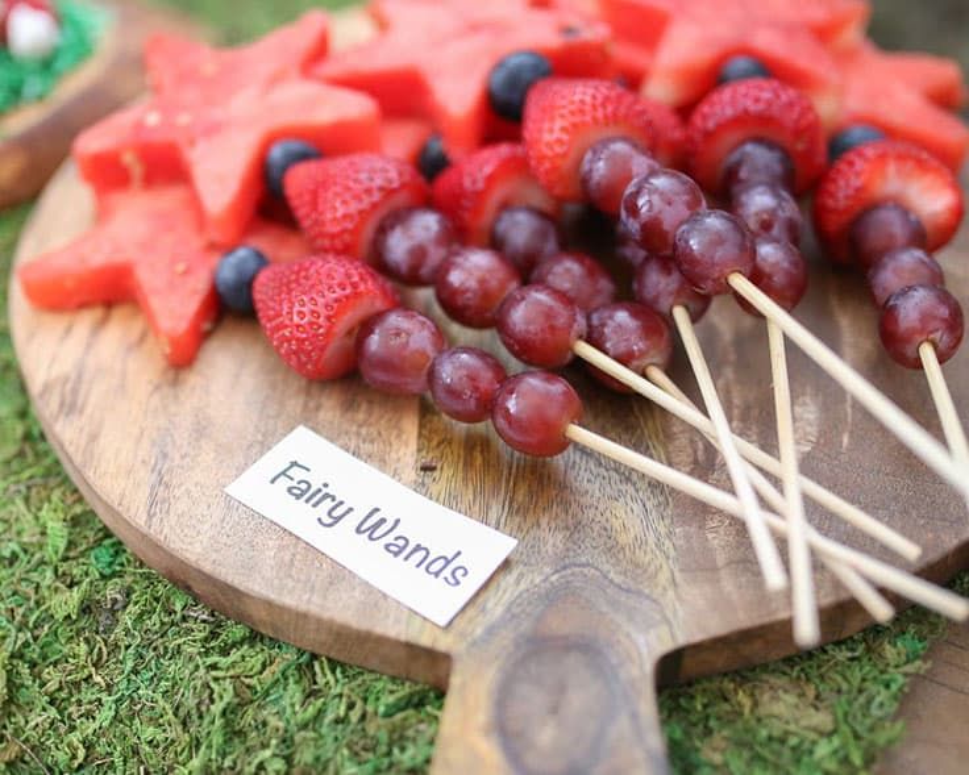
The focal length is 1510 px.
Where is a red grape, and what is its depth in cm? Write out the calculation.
Pixel: (398, 350)
Endpoints: (374, 386), (421, 315)
Size in the image = √((421 - 374)² + (386 - 315)²) = 85 px
Real size ≈ 2.1 cm
Distance = focal length · real size / size in the image = 1510 · 2.1 / 85 = 37.3 cm
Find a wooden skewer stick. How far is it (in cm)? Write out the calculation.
Pixel: (747, 449)
Endpoints: (576, 344), (918, 557)
Size in the image = √((918 - 576)² + (557 - 344)²) = 403 px
Real size ≈ 9.2 cm
Distance = focal length · real size / size in the image = 1510 · 9.2 / 403 = 34.5 cm
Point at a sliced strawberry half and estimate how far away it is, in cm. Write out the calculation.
Pixel: (886, 186)
Endpoints: (815, 198), (960, 187)
Size in the image = √((960 - 815)² + (198 - 187)²) = 145 px
Real size ≈ 3.9 cm
Distance = focal length · real size / size in the image = 1510 · 3.9 / 145 = 40.6 cm
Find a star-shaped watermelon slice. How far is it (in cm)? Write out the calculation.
Pixel: (227, 125)
Endpoints: (79, 167), (371, 99)
Size in the image = √((371 - 79)² + (167 - 99)²) = 300 px
Real size ≈ 8.7 cm
Distance = focal length · real size / size in the image = 1510 · 8.7 / 300 = 43.8 cm
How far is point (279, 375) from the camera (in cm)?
39.9
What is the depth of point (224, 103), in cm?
44.3
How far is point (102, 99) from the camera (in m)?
0.52
